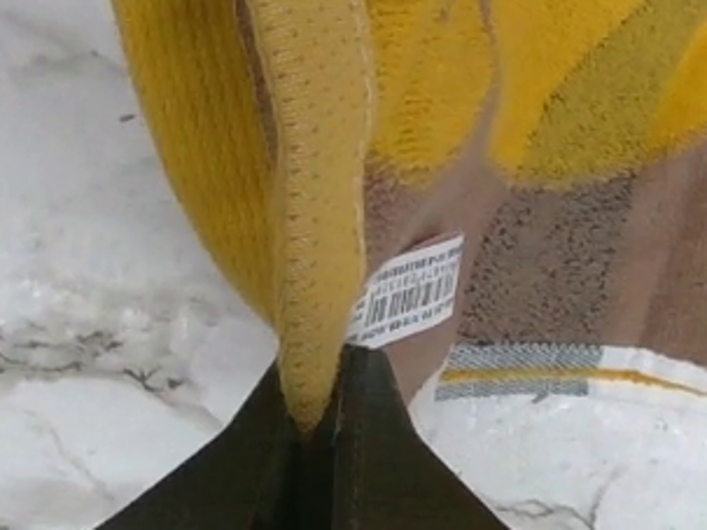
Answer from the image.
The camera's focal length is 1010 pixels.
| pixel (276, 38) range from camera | 4.1 inches. |
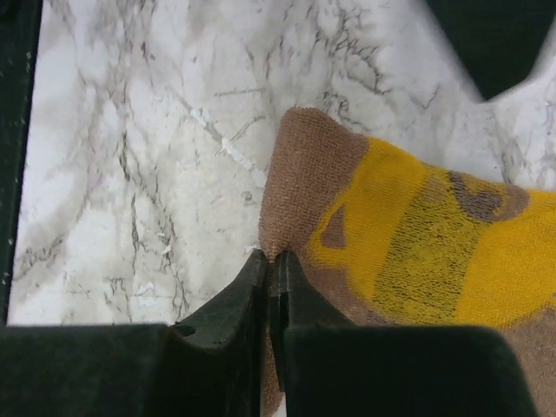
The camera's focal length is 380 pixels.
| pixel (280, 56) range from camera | 9.1 inches. |
